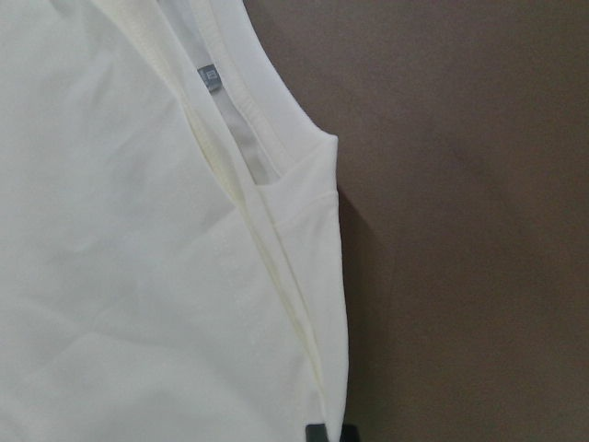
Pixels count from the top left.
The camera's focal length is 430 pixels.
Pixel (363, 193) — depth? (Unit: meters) Relative to the camera, pixel (363, 193) sits at a depth of 0.211 m.
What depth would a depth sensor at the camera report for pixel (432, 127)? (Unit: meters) The camera sees pixel (432, 127) at a depth of 0.204 m.
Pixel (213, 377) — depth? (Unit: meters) In camera coordinates, pixel (213, 377) has a depth of 0.224 m.
